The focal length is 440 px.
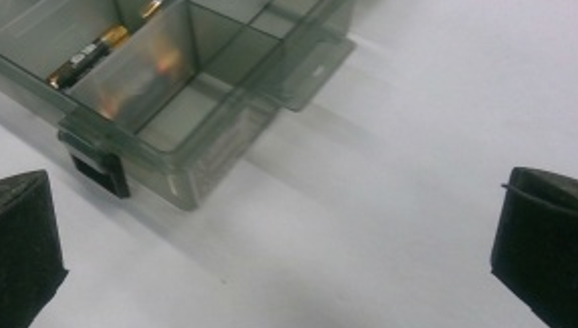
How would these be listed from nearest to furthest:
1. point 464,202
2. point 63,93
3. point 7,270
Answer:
1. point 7,270
2. point 63,93
3. point 464,202

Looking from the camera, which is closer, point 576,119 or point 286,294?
point 286,294

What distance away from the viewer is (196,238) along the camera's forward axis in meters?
0.161

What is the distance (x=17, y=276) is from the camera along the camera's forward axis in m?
0.068

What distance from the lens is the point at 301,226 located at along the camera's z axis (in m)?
0.166

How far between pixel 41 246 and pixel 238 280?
8.5 cm

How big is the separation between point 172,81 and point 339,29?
0.081 meters

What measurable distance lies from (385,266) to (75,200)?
0.123 meters

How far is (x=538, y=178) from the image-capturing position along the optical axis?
79mm

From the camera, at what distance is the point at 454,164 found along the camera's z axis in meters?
0.184

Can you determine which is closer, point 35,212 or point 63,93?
point 35,212

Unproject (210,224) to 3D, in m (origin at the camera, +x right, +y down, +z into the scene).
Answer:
(-0.030, 0.023, 0.165)

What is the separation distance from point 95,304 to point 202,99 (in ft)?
0.329

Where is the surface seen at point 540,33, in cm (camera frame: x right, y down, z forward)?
(12.1, -6.3, 23.0)

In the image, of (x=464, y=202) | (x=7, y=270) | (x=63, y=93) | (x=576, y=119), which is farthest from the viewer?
(x=576, y=119)

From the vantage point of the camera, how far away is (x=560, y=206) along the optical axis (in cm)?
7.6

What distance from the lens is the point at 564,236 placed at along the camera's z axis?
0.246 feet

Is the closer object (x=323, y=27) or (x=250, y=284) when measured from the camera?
(x=250, y=284)

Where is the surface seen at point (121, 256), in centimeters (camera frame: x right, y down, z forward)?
(-6.2, 3.4, 15.5)

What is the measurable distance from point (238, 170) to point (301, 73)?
5.2cm

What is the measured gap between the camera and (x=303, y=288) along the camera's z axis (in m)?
0.151

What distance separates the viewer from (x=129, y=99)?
0.175 m
